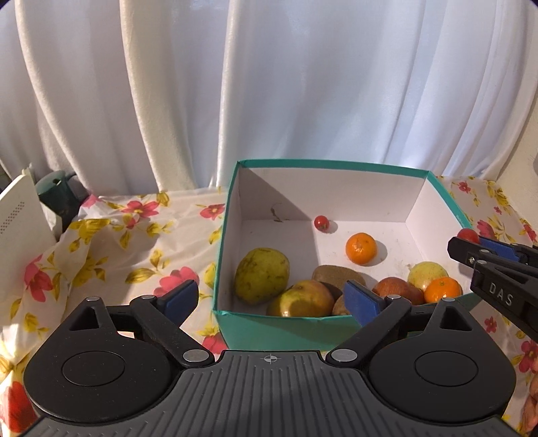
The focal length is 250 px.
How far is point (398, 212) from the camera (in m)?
0.380
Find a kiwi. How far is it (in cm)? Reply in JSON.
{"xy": [336, 276], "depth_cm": 27.8}
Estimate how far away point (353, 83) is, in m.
0.337
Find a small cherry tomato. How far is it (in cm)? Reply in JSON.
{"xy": [321, 223], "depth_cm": 37.3}
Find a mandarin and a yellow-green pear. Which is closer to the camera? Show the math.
Mandarin: pixel (360, 249), depth ≈ 31.3 cm
Yellow-green pear: pixel (261, 276), depth ≈ 25.9 cm
Compare the depths: 25.9 < 31.3
Answer: yellow-green pear
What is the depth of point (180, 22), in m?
0.231
